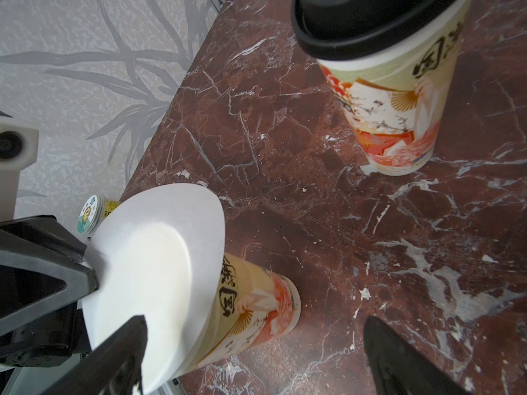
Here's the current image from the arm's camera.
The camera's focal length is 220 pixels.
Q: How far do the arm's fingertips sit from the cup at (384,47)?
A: 12.9 centimetres
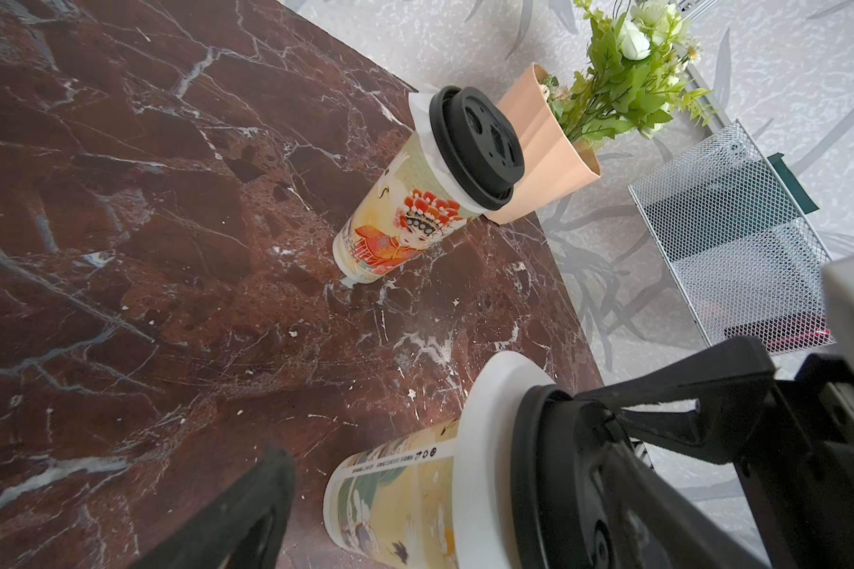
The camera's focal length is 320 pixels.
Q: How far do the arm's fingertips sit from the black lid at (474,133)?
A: 18.3 centimetres
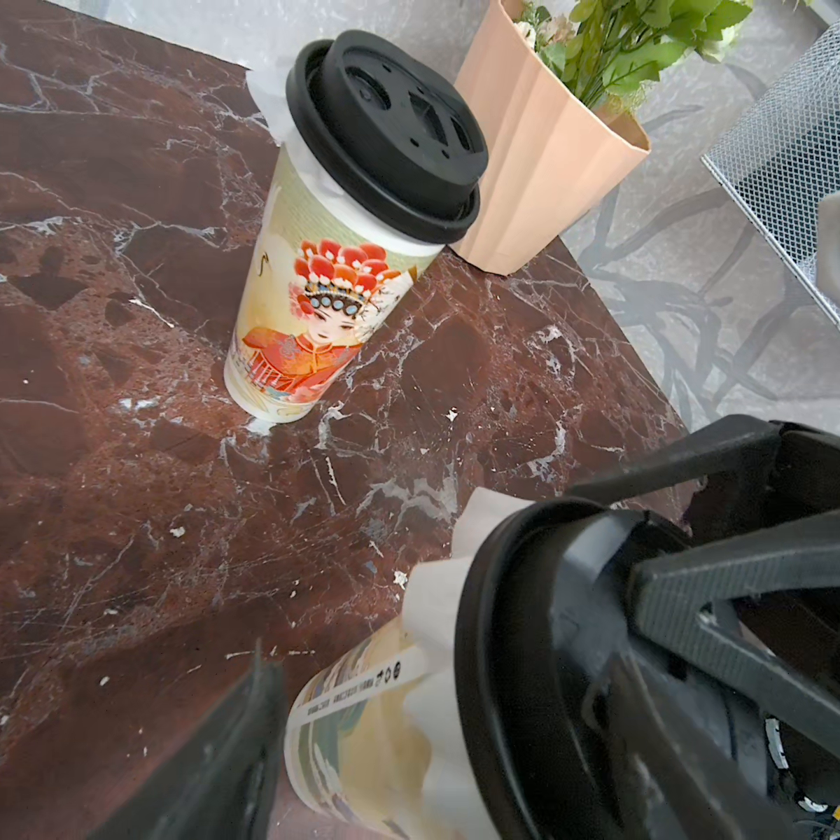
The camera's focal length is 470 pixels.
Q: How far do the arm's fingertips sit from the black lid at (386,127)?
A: 16.6 centimetres
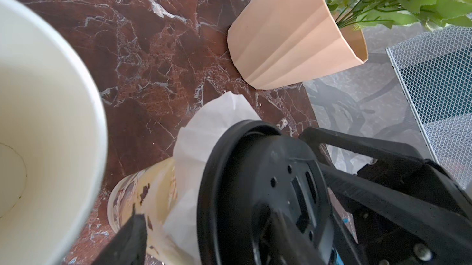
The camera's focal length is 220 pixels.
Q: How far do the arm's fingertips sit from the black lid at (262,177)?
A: 3.2 centimetres
